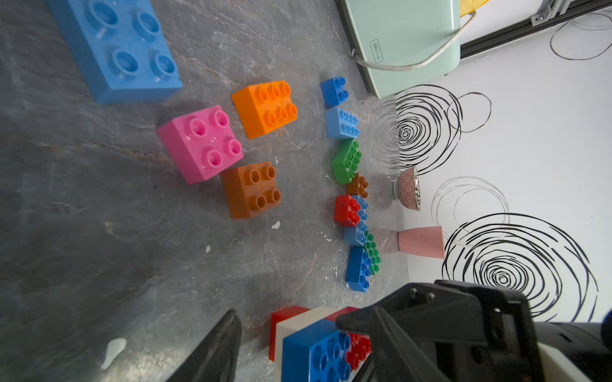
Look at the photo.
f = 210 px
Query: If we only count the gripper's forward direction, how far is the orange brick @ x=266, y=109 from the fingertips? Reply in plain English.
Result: Along the gripper's pointing direction, the orange brick @ x=266, y=109 lies ahead of the fingertips by 10.7 centimetres.
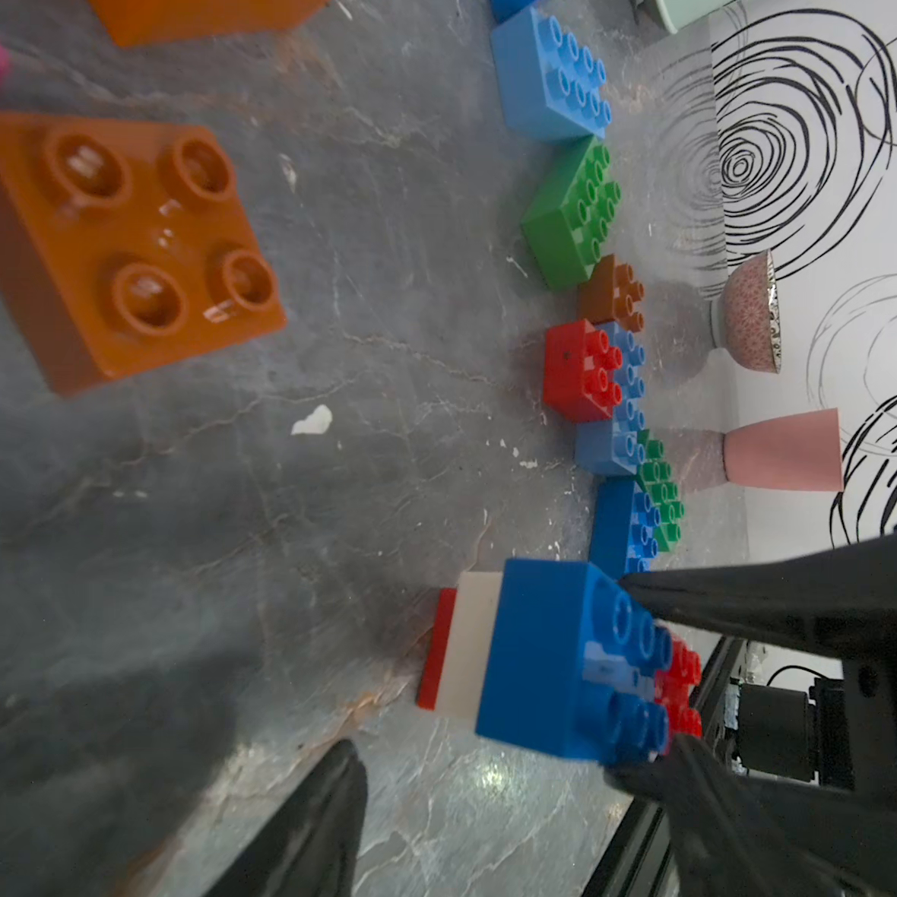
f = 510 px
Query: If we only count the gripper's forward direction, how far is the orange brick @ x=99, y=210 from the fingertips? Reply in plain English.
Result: Along the gripper's pointing direction, the orange brick @ x=99, y=210 lies ahead of the fingertips by 1.1 centimetres.
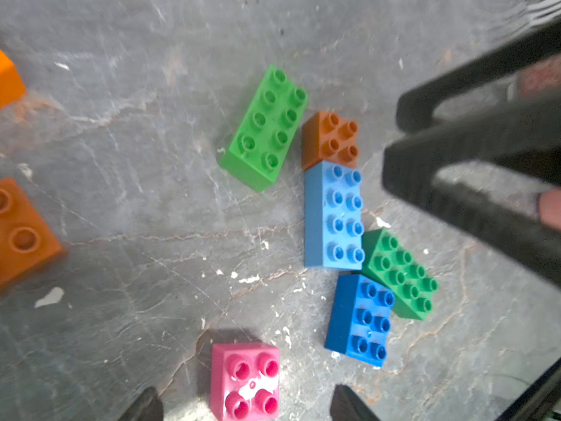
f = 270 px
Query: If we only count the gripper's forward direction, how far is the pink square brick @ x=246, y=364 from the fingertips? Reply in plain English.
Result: Along the gripper's pointing direction, the pink square brick @ x=246, y=364 lies ahead of the fingertips by 3.0 centimetres.
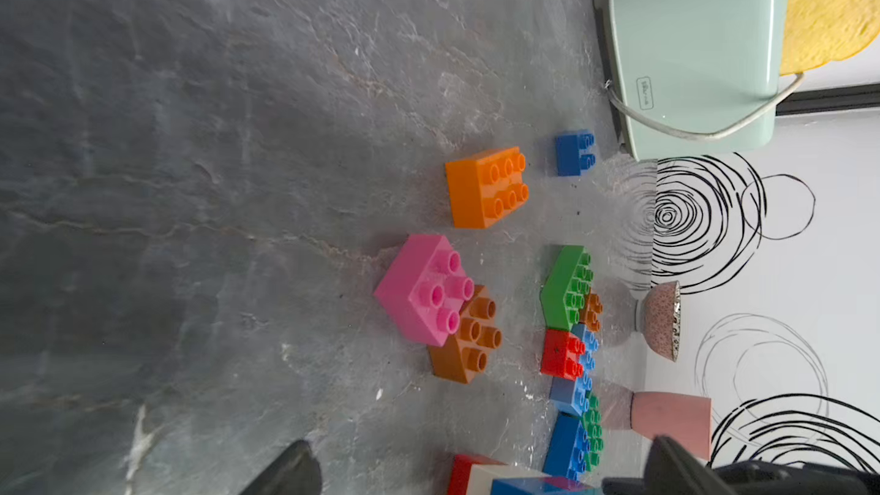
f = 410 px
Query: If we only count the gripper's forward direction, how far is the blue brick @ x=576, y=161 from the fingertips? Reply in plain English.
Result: Along the gripper's pointing direction, the blue brick @ x=576, y=161 lies ahead of the fingertips by 25.3 centimetres.
